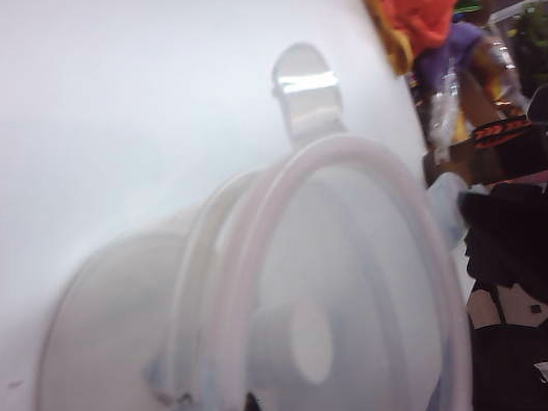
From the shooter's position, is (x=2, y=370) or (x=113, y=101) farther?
(x=113, y=101)

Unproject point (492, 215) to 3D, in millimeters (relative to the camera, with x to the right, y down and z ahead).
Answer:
(105, 5, 231)

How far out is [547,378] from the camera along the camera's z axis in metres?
1.450

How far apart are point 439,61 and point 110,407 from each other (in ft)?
2.430

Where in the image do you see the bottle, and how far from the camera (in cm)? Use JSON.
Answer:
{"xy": [294, 340], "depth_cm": 16.4}

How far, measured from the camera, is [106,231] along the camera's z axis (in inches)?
7.76

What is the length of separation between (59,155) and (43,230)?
0.033 metres

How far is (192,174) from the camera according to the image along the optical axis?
254 millimetres

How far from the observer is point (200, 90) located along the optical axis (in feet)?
0.922

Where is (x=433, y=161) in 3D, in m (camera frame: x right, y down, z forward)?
(0.235, -0.064, 0.703)

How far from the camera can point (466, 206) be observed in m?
0.239

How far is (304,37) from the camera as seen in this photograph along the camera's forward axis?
1.438 ft

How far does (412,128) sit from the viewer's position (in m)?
0.704

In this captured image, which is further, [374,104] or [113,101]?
[374,104]

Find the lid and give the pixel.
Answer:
[362, 285]

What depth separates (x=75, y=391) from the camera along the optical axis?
0.165 meters

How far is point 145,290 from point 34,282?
0.158 ft

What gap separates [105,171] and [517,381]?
63.20 inches

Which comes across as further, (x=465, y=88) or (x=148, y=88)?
(x=465, y=88)
